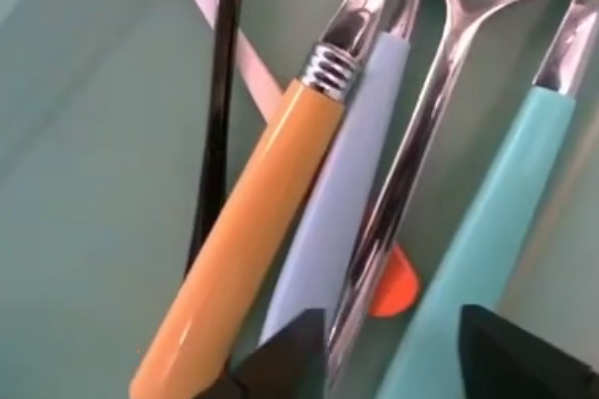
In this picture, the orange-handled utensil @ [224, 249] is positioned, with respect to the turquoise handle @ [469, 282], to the left.
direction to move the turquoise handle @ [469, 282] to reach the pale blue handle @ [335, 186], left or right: left
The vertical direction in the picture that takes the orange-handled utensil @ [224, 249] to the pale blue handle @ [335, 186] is up.
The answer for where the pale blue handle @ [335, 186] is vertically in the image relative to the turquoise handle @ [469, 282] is up.
